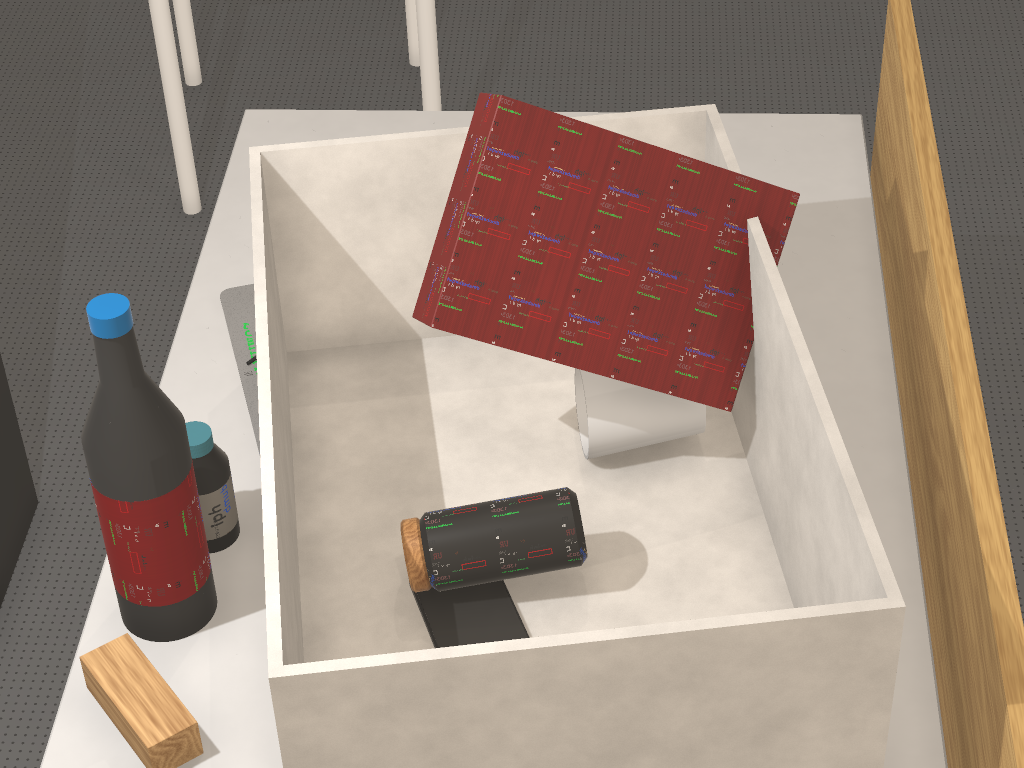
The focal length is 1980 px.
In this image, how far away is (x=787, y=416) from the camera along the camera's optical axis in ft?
4.898

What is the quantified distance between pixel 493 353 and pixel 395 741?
59.0cm

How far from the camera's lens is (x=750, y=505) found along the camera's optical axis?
5.350 ft

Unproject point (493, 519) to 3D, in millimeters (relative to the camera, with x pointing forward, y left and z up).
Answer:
(1520, 14, -104)

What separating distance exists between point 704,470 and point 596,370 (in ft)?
0.560

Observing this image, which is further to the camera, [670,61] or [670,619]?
[670,61]

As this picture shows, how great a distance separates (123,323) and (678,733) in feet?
1.548

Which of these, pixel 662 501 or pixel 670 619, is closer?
pixel 670 619

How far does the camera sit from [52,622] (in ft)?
7.846

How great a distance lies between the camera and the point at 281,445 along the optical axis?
1506mm

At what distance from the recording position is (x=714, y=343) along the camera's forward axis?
1.579 meters

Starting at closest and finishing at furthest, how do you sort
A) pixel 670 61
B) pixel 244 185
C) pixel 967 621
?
pixel 967 621 → pixel 244 185 → pixel 670 61

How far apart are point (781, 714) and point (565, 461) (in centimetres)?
43.3

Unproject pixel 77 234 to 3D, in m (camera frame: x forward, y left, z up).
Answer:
(3.013, 0.662, 0.228)

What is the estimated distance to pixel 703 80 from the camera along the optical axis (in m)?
3.298

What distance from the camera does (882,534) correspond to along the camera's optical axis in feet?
5.270

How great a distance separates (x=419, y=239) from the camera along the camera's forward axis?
1.742m
